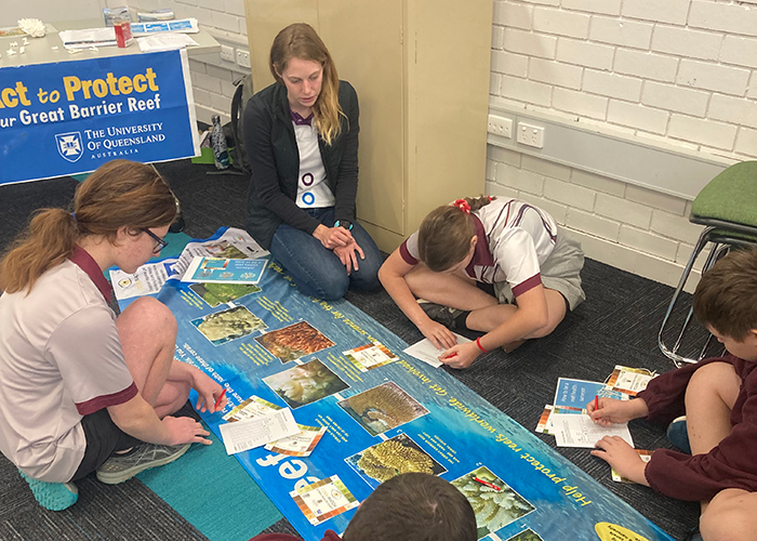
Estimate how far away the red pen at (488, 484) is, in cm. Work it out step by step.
Edges: (472, 477), (501, 491)
Physical size parallel to the image plane ≈ 8.8 cm
Size in the image = √((501 − 472)² + (491 − 477)²) = 32 px
Focal length ≈ 690 px
Depth = focal length × physical size ÷ size in the image = 690 × 8.8 ÷ 32 = 189.8 cm
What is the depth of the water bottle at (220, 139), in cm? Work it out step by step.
Edges: (214, 115), (223, 170)
Physical size parallel to the image plane ≈ 33.2 cm
Size in the image = √((223 − 214)² + (170 − 115)²) = 56 px
Depth = focal length × physical size ÷ size in the image = 690 × 33.2 ÷ 56 = 409.1 cm
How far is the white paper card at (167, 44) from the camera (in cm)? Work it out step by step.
Edges: (138, 44), (192, 39)
Physical size parallel to the image plane ≈ 27.1 cm
Size in the image = √((192 − 138)² + (44 − 39)²) = 54 px
Depth = focal length × physical size ÷ size in the image = 690 × 27.1 ÷ 54 = 346.3 cm
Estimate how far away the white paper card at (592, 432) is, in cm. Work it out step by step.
Edges: (551, 430), (629, 430)
Physical size parallel to the image plane ≈ 23.4 cm
Size in the image = 629 − 551 = 78 px
Depth = focal length × physical size ÷ size in the image = 690 × 23.4 ÷ 78 = 207.0 cm
